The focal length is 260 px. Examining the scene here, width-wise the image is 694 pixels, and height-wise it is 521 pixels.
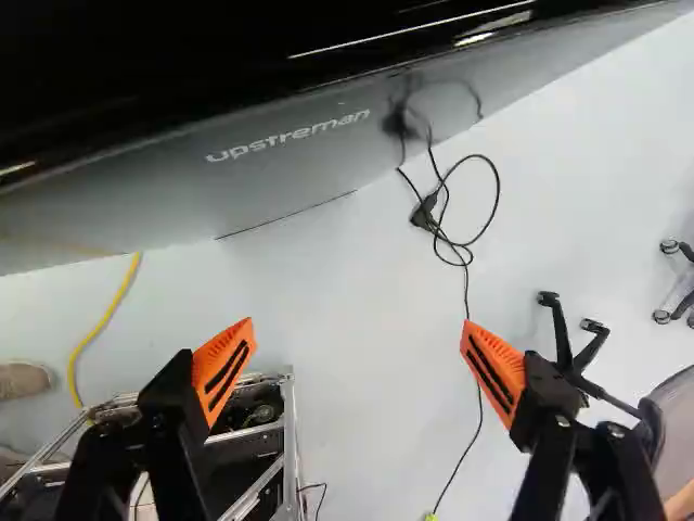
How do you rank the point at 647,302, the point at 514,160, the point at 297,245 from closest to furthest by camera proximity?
the point at 297,245 → the point at 514,160 → the point at 647,302

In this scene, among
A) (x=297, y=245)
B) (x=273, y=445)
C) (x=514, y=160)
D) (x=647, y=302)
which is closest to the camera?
(x=273, y=445)

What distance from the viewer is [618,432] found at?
9.9 cm

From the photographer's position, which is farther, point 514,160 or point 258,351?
point 514,160

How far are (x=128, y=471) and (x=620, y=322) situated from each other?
1.923 metres

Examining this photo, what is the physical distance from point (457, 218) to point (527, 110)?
1.648 feet

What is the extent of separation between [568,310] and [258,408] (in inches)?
54.09

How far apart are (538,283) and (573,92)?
2.591 ft

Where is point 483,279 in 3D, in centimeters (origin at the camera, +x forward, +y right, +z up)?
(105.2, 50.9, -3.5)

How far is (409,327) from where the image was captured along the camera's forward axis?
3.265 ft

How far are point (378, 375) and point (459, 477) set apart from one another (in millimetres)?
712

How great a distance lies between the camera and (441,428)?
1.118 m

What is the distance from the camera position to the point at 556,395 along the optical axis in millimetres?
114

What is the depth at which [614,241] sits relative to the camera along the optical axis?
121.5 centimetres

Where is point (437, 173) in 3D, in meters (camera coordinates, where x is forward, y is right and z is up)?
(0.929, 0.287, 0.350)

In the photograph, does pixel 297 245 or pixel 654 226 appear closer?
pixel 297 245

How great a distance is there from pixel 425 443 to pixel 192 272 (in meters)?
1.122

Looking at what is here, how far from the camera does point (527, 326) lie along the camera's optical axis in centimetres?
115.7

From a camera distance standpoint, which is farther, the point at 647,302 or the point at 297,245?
the point at 647,302

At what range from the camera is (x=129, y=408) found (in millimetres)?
700

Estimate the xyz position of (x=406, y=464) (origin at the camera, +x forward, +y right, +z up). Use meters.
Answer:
(1.096, 0.206, -0.820)

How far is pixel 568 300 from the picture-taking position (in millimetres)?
1197

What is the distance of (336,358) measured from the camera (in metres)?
0.931
